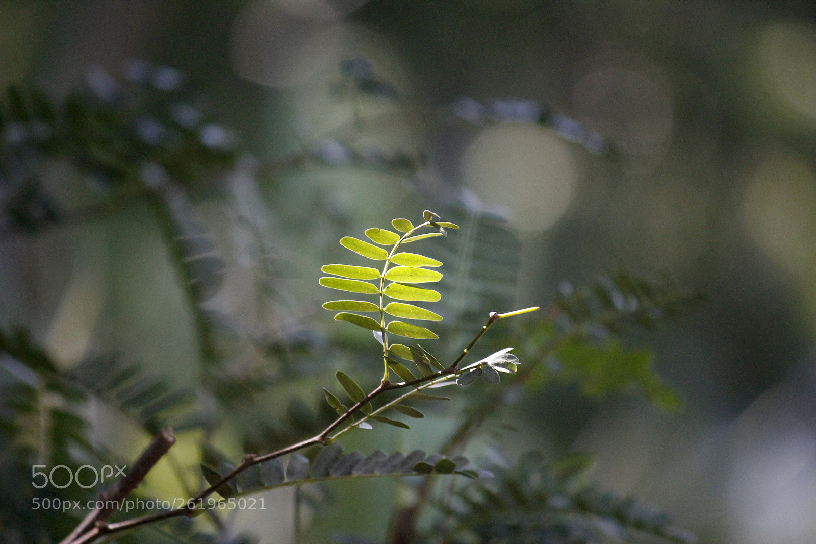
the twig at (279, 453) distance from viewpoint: 9.3in.
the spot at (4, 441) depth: 15.6in.
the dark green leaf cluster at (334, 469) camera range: 10.6in.
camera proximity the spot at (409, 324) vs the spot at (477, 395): The spot at (409, 324).
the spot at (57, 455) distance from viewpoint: 14.7in.
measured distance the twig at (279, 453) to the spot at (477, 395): 6.8in.
